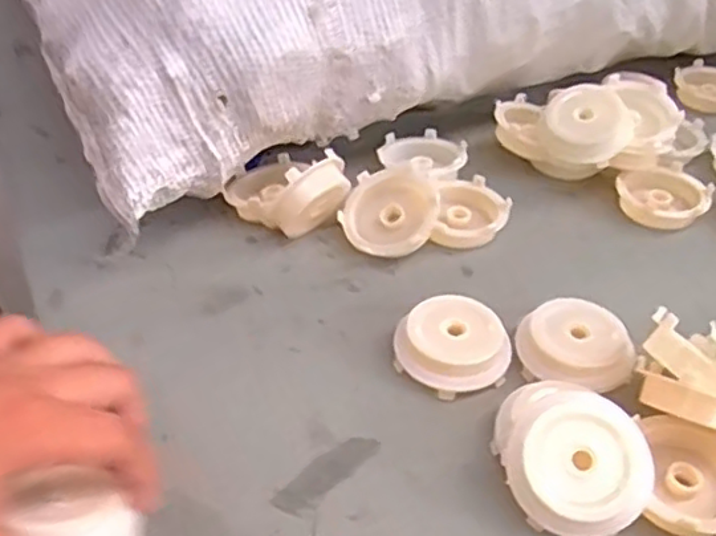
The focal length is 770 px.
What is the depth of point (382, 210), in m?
0.447
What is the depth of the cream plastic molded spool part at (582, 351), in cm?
39.0
